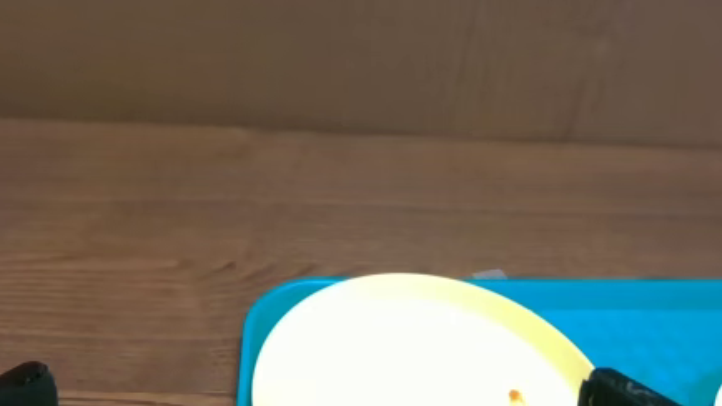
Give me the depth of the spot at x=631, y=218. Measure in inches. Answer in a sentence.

The spot at x=631, y=218 is at a depth of 20.0 inches.

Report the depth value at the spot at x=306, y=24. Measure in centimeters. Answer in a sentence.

Measured from the camera, the spot at x=306, y=24 is 56.6 centimeters away.

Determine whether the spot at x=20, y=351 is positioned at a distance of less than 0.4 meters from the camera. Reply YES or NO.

YES

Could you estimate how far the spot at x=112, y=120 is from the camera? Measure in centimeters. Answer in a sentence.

The camera is separated from the spot at x=112, y=120 by 60.8 centimeters.

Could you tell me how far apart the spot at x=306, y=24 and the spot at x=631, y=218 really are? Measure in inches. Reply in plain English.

Straight-line distance, the spot at x=306, y=24 to the spot at x=631, y=218: 14.5 inches.

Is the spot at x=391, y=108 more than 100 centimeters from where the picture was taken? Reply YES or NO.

NO

